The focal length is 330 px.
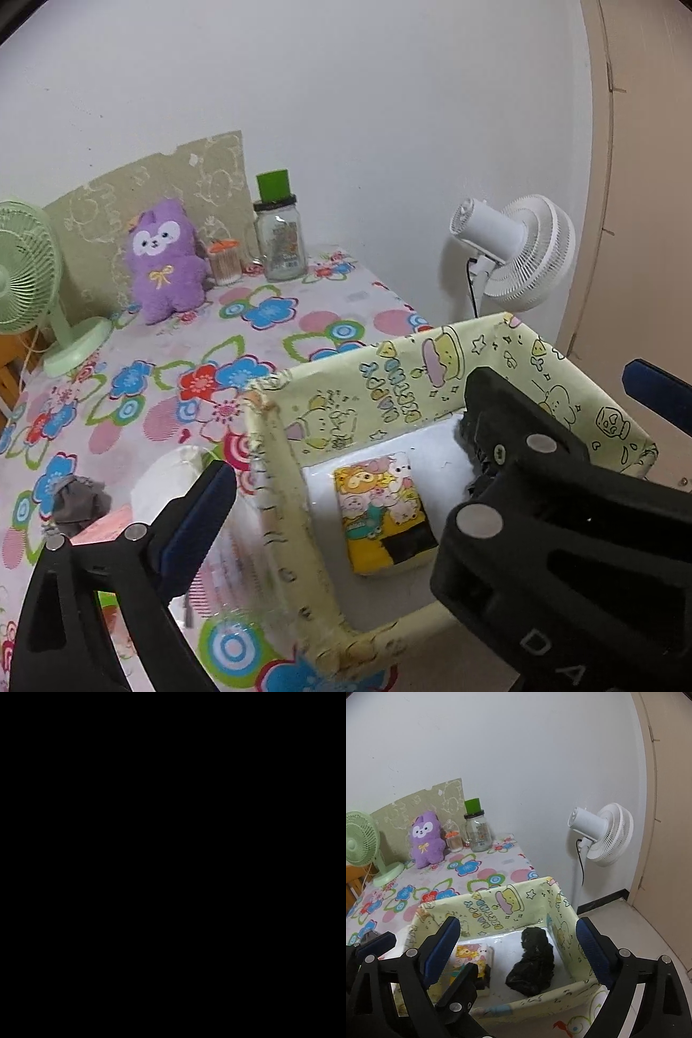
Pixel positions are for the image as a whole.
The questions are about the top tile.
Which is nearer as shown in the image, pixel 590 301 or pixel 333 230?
pixel 333 230

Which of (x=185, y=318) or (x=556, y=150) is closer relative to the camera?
(x=185, y=318)

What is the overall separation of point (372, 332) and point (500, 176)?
0.68m

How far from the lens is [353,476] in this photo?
200mm

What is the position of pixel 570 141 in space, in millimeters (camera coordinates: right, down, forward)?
(701, -683, 717)

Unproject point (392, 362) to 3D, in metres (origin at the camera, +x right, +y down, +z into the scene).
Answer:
(0.030, 0.010, 0.207)

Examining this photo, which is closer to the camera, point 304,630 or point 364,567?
point 304,630

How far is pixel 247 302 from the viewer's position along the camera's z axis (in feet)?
1.64

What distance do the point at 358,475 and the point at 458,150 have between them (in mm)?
773

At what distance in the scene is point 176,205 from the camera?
510mm

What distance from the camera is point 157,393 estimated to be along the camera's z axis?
34.2 cm

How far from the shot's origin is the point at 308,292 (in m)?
0.51

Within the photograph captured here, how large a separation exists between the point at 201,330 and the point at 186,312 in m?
0.09

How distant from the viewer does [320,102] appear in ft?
1.70

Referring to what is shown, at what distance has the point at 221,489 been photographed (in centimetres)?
9.6

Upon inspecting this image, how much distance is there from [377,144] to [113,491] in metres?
0.73

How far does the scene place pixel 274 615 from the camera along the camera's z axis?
0.15 metres

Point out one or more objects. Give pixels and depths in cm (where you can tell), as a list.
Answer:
- grey scrap (78,501)
- pack (386,517): 17.5 cm
